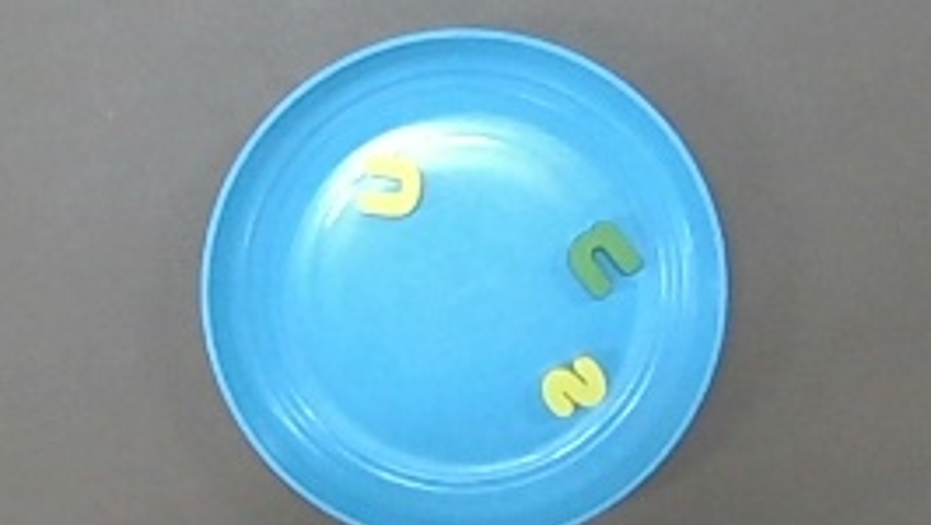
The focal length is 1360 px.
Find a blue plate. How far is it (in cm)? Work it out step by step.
Pixel: (467, 253)
Edge pixels: (281, 106), (650, 475)
Span in the image = sqrt((650 - 281)^2 + (475 - 106)^2) = 522 px
Real span: about 19.8 cm
Distance from the camera = focal length * real span / span in the image = 1360 * 19.8 / 522 = 51.6 cm
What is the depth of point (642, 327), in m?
0.525
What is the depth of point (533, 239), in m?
0.527
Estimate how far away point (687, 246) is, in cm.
51.5
